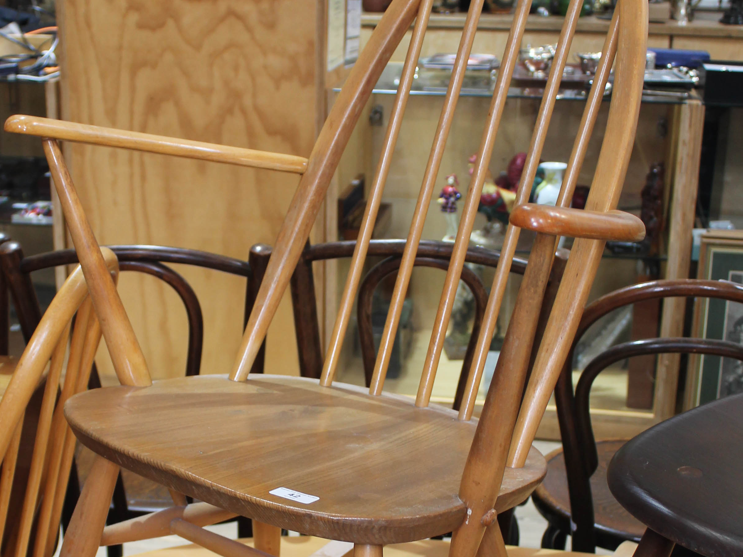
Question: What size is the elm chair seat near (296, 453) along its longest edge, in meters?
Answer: 0.43

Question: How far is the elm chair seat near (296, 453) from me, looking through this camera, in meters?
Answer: 1.42

